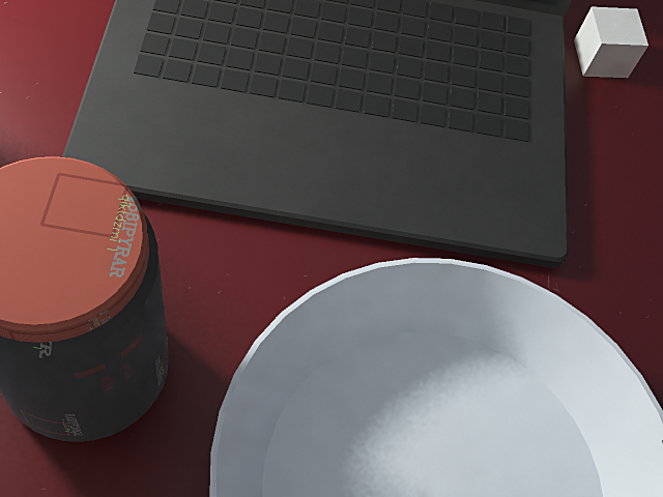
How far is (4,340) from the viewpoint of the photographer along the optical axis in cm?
34.9

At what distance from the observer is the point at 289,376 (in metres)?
0.474

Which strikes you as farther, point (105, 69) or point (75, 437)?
point (105, 69)

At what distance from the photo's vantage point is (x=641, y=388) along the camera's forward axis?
46.4 centimetres

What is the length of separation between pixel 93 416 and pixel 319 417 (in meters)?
0.122

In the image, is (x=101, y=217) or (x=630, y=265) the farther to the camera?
(x=630, y=265)

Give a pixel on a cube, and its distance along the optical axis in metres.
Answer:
(610, 42), 0.601 metres

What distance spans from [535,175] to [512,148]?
0.079 feet

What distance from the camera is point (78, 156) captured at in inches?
20.82

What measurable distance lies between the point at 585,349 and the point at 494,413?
6.2 cm

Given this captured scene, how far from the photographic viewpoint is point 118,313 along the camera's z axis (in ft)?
1.179

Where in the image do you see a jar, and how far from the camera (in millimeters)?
(78, 300), 343 millimeters

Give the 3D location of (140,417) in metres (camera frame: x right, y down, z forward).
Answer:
(-0.103, 0.091, 0.467)

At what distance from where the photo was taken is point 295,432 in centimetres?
47.0

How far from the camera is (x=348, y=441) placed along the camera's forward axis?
47.1 cm

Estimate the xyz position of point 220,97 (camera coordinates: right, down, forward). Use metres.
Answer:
(-0.072, -0.098, 0.564)

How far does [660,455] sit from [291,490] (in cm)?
19.3

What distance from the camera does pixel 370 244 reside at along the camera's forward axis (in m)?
0.538

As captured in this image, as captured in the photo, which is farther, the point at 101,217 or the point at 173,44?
the point at 173,44

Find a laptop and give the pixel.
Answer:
[342,117]
